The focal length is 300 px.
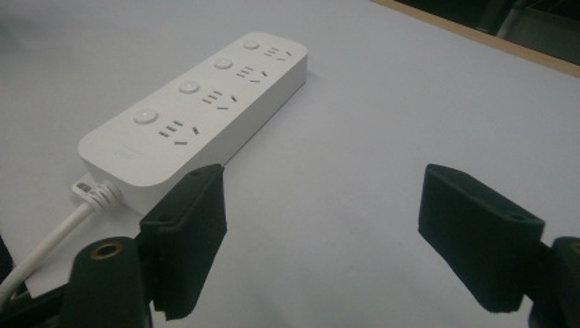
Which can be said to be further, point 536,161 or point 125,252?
point 536,161

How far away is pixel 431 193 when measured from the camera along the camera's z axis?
0.298ft

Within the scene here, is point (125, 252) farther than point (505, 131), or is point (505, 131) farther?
point (505, 131)

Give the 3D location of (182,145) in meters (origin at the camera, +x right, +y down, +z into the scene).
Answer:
(-0.066, -0.011, 0.184)

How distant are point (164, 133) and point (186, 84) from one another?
0.05 m

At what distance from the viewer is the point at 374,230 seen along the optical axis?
189 millimetres

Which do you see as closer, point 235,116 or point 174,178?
point 174,178

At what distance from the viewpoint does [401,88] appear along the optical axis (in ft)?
1.01

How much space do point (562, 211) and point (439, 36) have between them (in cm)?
28.2

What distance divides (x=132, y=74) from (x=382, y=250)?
274 millimetres

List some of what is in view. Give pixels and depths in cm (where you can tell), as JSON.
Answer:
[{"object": "power strip", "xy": [199, 111], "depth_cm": 20.7}, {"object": "cable", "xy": [48, 246]}]

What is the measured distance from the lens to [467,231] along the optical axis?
0.08 meters

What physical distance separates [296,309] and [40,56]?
1.130 feet

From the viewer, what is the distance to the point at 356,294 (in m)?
0.16

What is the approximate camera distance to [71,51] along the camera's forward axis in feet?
1.02

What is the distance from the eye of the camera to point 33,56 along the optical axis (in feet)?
0.97

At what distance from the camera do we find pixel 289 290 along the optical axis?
0.523 feet

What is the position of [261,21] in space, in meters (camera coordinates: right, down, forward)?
(-0.036, -0.189, 0.393)
